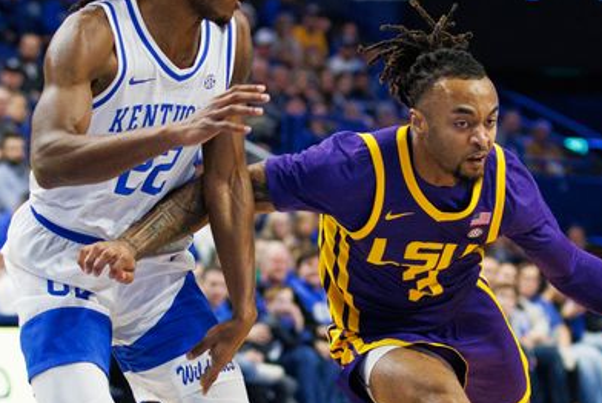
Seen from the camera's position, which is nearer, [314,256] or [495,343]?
[495,343]

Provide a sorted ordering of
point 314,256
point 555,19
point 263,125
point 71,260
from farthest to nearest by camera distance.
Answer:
point 555,19, point 263,125, point 314,256, point 71,260

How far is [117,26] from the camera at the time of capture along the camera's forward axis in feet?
17.5

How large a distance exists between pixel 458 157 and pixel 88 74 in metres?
1.17

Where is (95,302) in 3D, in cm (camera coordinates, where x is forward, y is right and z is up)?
(541, -57, -28)

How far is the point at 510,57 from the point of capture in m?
24.1

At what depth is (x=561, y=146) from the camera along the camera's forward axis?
2330 centimetres

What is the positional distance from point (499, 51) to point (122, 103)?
18885 mm

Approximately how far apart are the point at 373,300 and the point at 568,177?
17.0m

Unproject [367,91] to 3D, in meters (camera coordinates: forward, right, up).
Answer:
(21.08, 0.72, 1.19)

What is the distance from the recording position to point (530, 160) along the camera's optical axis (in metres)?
22.3

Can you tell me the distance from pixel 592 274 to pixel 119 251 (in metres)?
1.61

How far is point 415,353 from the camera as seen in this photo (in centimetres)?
587

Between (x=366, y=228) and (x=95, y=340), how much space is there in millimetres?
993

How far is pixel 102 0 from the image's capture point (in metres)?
5.47

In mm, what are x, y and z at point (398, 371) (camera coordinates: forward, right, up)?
(5729, 288, -501)

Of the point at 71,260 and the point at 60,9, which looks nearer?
the point at 71,260

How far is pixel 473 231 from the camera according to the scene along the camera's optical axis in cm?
586

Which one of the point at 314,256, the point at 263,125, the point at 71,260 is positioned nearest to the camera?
the point at 71,260

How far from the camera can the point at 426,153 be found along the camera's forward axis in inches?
230

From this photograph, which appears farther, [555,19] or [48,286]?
[555,19]

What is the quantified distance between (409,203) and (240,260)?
2.01 ft

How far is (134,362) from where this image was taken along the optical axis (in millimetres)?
5611
